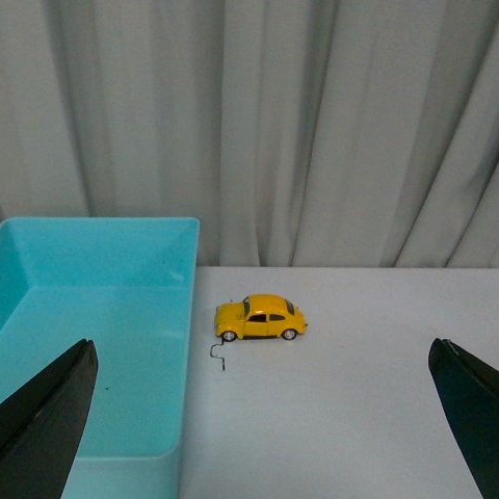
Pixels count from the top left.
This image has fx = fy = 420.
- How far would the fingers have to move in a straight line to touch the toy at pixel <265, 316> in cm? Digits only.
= 36.8
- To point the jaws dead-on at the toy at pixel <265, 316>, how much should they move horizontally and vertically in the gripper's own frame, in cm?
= 4.2 to the right, 22.2 down
